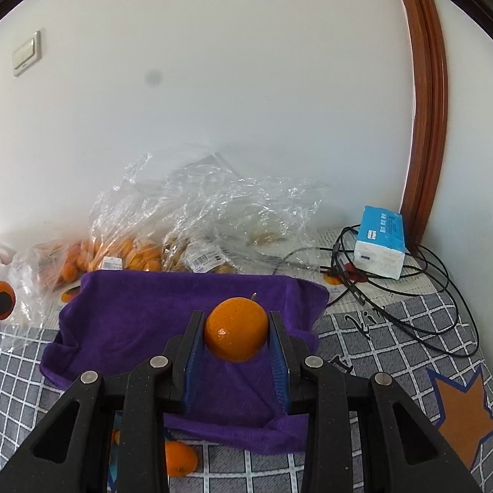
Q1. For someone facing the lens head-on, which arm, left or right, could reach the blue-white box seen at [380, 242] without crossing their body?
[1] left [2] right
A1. 1

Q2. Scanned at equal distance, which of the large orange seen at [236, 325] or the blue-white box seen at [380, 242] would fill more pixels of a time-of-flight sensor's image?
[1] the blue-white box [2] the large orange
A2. 1

